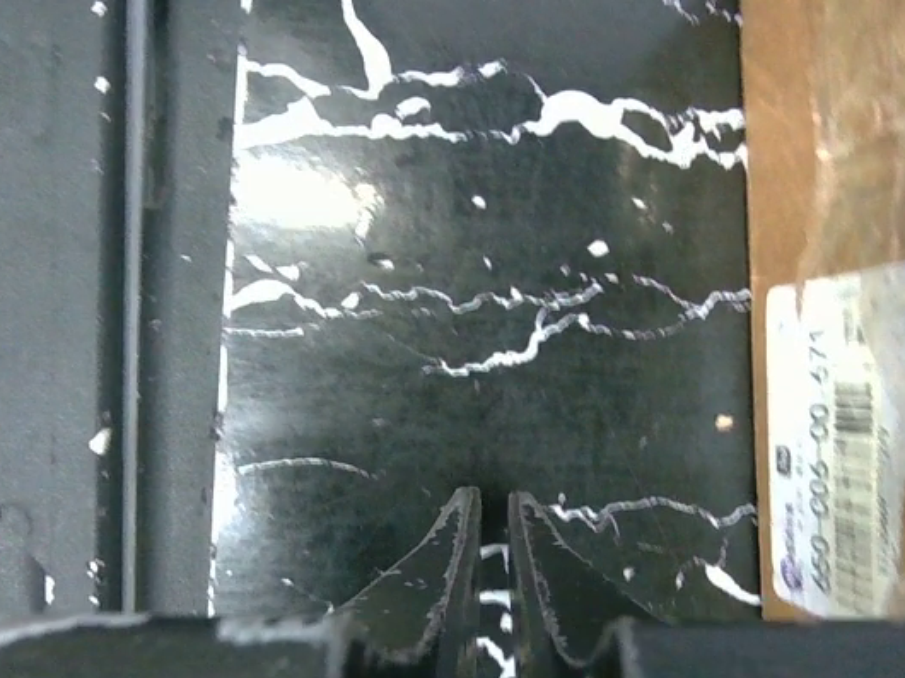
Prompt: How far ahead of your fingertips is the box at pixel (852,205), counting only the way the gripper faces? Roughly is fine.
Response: 0.03 meters

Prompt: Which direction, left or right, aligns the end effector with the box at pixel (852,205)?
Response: Right

